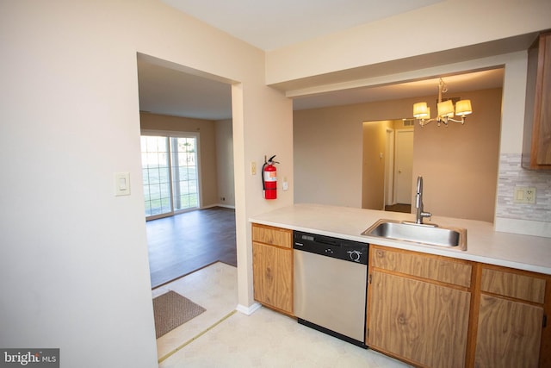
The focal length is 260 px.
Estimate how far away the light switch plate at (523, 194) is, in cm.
172.5
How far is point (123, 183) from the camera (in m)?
1.487
